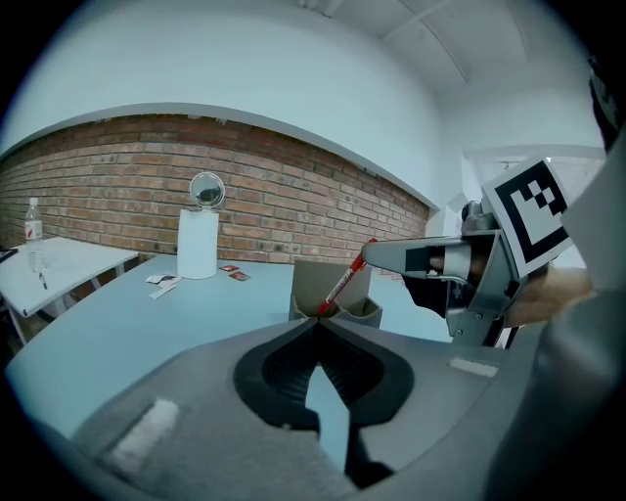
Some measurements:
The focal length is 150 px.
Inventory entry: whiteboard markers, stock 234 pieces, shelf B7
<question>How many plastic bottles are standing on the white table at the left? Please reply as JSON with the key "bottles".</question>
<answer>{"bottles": 1}</answer>
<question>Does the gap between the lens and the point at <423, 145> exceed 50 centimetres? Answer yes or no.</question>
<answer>Yes.</answer>
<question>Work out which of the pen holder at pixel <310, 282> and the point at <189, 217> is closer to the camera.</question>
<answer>The pen holder at pixel <310, 282>.</answer>
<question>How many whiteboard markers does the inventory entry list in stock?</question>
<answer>234 pieces</answer>
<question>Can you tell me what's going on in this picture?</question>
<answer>A fisheye view over a light blue table shows grippers handling a red pen at a small box-like holder, with a brick wall behind.</answer>
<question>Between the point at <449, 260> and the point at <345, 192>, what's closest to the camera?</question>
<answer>The point at <449, 260>.</answer>
